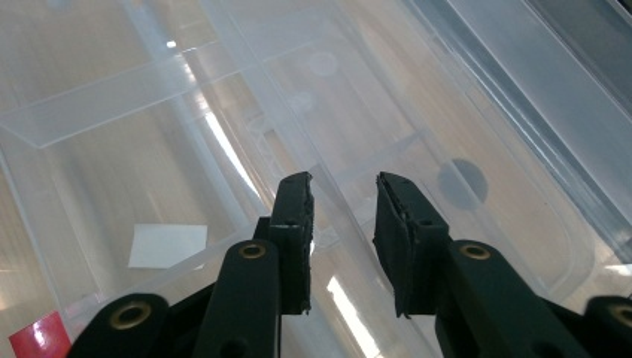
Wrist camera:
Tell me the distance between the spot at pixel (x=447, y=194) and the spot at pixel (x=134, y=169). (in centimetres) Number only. 26.6
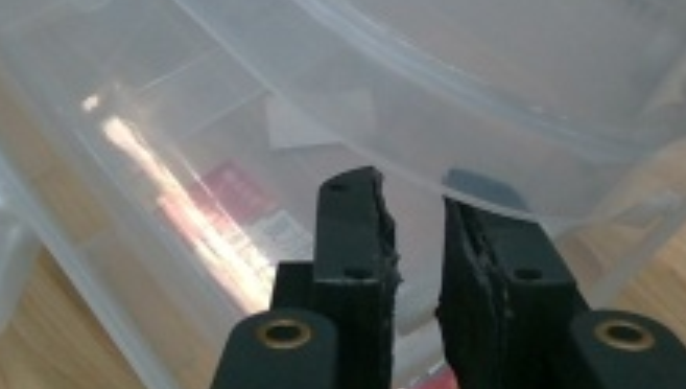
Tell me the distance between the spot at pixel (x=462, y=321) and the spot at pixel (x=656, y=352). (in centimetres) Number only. 3.0
